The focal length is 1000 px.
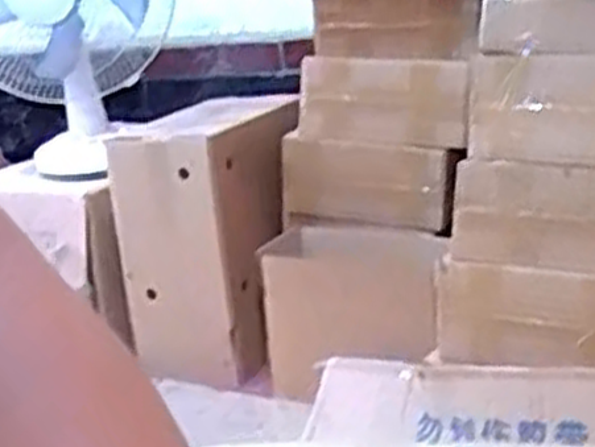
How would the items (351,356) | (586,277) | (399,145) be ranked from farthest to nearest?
1. (399,145)
2. (351,356)
3. (586,277)

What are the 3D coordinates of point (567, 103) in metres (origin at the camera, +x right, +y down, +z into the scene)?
(0.308, -0.137, 1.149)

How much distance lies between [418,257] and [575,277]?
315 millimetres

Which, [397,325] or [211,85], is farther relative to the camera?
[211,85]

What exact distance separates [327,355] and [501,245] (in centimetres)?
31.8

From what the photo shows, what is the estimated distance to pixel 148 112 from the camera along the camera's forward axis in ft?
6.134

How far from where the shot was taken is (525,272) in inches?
46.63

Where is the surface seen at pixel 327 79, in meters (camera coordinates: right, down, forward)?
(0.046, -0.217, 1.507)

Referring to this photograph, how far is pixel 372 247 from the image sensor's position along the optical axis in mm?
1473

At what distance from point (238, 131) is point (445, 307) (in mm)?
504

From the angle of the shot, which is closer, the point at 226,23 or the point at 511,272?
the point at 511,272

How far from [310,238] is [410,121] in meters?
0.230

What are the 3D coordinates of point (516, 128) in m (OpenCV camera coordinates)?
(0.257, -0.112, 1.183)

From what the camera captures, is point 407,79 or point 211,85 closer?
point 407,79

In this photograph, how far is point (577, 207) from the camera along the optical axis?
1.139 metres

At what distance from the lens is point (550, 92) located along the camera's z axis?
3.813 ft

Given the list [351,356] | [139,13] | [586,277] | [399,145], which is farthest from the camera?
[139,13]

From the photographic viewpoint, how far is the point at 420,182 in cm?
147.4

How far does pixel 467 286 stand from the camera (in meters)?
1.273

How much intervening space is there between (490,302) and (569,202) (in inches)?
6.99

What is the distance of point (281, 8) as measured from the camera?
1.746m

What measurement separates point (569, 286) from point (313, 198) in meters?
0.475

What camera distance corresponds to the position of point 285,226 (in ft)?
5.034
